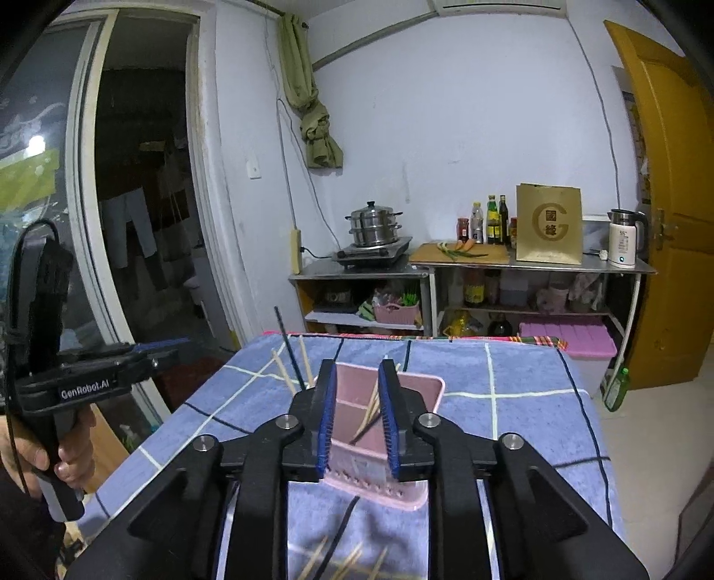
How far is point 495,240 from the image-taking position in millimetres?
1311

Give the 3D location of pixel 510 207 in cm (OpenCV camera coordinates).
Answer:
(84.1, -50.1, 125.9)

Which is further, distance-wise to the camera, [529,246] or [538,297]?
[538,297]

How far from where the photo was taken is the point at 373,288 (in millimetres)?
1474

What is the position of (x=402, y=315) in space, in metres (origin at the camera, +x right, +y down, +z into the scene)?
(0.224, 0.076, 1.284)

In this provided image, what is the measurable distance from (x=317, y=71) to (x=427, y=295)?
5.361ft

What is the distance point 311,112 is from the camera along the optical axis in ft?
4.590

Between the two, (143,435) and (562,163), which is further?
(562,163)

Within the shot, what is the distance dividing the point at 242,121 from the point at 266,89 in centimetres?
29.2

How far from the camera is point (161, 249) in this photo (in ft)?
8.795

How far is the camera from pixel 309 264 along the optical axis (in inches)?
62.24

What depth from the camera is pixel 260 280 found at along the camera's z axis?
128.8cm

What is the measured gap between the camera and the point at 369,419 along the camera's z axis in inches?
10.81

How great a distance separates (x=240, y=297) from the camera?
1239 mm

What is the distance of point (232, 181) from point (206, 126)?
0.321 metres

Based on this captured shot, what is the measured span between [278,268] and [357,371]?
115.0 centimetres

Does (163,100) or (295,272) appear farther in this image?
(163,100)
